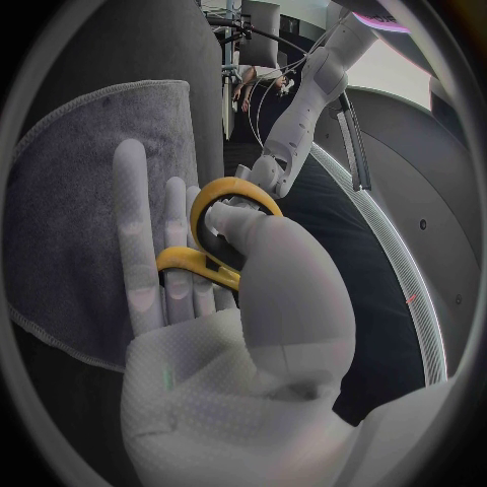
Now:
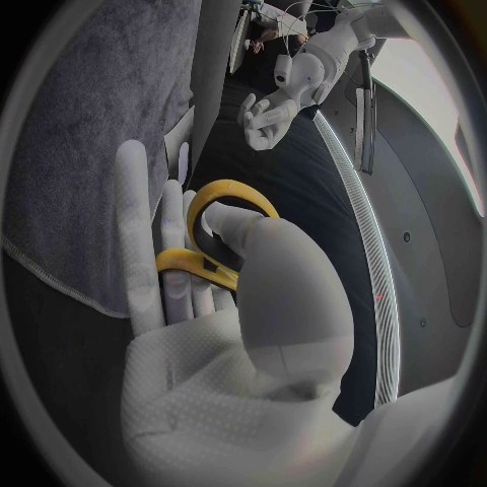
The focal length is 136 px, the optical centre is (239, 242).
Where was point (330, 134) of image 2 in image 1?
[326, 158]
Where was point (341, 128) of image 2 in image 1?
[335, 147]
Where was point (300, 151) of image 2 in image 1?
[304, 188]
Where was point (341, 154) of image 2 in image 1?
[341, 173]
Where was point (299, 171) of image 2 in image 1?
[307, 208]
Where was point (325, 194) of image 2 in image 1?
[336, 220]
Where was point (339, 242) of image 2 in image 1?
[360, 261]
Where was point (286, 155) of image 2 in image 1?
[292, 198]
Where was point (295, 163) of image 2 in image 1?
[302, 202]
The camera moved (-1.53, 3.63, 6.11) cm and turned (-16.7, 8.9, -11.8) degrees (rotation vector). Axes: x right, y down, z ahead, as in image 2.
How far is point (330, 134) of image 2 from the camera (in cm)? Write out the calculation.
Match in image 1: (326, 158)
Lens distortion: too large to triangulate
Depth: about 150.0 cm
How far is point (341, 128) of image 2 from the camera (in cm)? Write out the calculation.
Match in image 1: (335, 147)
Lens distortion: too large to triangulate
Depth: about 132.4 cm
